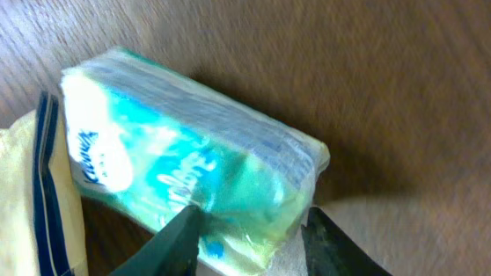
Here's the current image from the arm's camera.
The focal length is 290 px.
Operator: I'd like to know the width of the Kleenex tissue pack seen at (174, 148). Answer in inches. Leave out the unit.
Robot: 2.1
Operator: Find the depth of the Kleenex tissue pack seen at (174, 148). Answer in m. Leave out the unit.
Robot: 0.083
